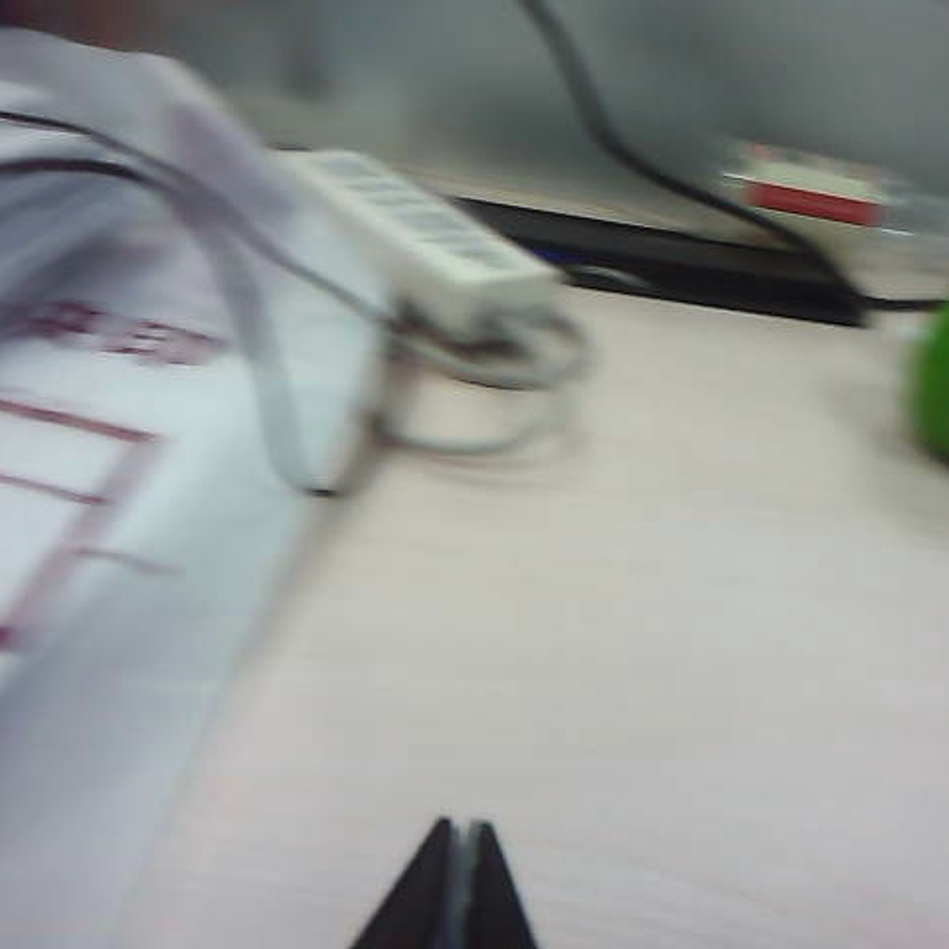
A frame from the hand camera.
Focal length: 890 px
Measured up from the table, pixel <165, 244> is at 38mm.
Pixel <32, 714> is 17mm above the table.
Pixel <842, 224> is 32mm above the table.
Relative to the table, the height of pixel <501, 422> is 0mm.
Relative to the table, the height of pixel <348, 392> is 27mm.
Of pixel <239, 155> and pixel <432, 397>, pixel <432, 397> is lower.
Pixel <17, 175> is 80mm above the table.
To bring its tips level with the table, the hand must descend 128mm.
